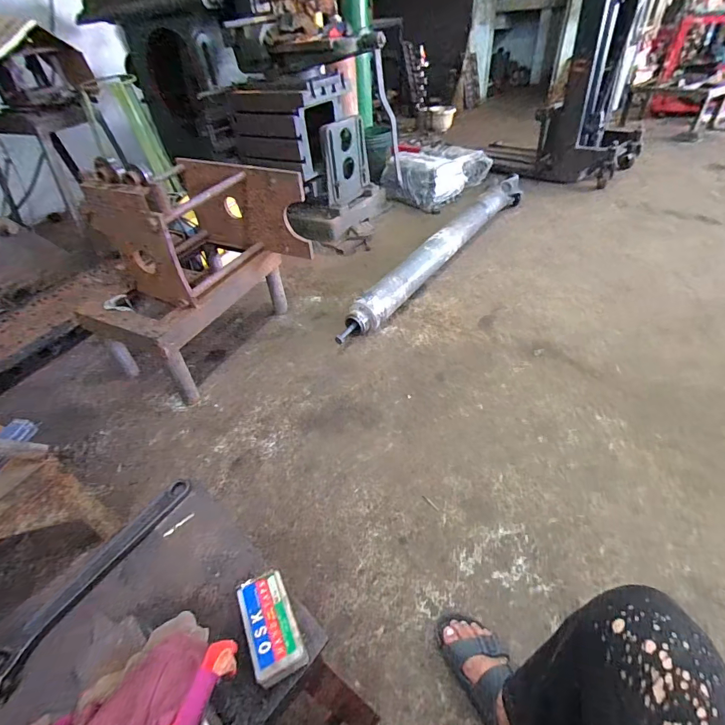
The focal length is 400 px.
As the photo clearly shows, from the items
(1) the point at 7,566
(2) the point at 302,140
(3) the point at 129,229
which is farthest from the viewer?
(2) the point at 302,140

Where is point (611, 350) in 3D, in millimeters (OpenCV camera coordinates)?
(840, -40, 1336)

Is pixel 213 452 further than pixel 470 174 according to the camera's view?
No

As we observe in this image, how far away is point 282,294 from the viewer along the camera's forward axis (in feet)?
5.17

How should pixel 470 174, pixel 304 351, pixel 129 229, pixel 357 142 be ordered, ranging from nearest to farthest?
pixel 129 229, pixel 304 351, pixel 357 142, pixel 470 174

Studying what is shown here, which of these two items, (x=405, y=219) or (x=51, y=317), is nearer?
(x=51, y=317)

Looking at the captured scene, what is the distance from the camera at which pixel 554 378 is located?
4.191 ft

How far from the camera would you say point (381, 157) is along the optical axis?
2472 millimetres

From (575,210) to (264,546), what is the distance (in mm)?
2189

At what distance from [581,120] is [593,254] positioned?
36.76 inches

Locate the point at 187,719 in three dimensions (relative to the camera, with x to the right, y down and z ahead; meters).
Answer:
(-0.134, 0.273, 0.302)

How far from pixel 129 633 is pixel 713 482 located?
1.25 m

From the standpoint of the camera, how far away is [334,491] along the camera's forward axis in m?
1.04

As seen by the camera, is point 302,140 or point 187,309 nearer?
point 187,309

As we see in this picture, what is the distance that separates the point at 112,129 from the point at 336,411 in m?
1.89

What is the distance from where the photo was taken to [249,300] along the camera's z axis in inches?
65.65

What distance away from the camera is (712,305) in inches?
59.48

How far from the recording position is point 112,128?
197.2 centimetres

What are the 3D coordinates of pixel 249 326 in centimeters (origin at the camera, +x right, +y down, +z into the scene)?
(-47.7, -15.0, 166.5)

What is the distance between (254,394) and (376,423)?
433 millimetres

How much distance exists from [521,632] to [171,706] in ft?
2.35

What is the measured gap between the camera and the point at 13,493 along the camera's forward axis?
715mm

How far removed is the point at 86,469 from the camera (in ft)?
3.74
